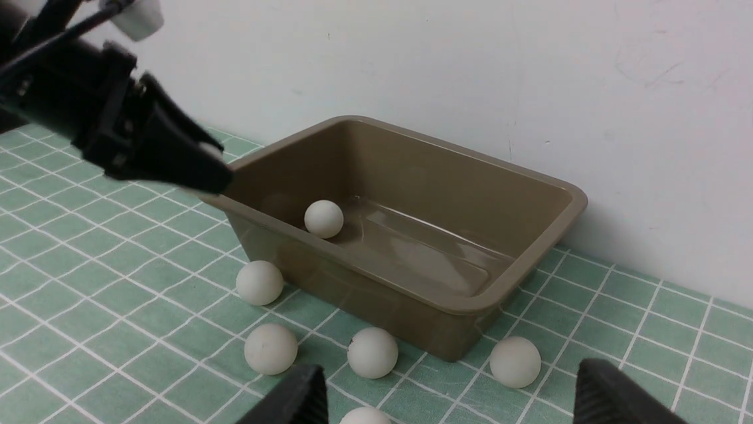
### Depth of the ball @ (271, 341) from the viewer? Answer in a sentence.
From where the picture was taken, the ball @ (271, 341) is about 0.478 m away.

### Does the ball @ (271, 341) fit in 0.02 m of space side to side? True or false?
False.

